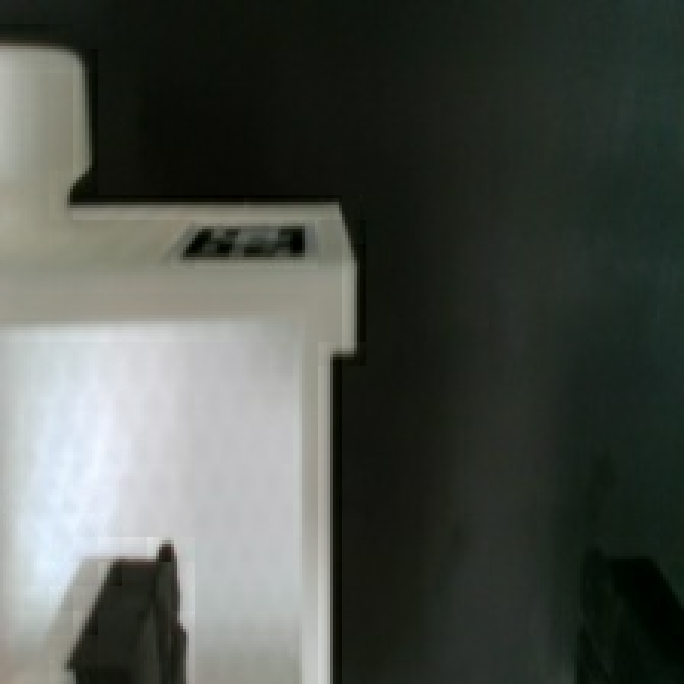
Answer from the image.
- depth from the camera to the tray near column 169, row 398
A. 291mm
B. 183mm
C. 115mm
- C
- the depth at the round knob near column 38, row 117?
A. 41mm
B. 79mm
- B
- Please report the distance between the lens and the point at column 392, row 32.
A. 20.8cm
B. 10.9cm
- B
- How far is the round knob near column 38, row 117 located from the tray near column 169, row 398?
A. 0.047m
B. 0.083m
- A
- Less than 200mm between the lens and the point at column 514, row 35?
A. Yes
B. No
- A
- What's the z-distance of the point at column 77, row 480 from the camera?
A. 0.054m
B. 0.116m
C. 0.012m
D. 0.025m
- B
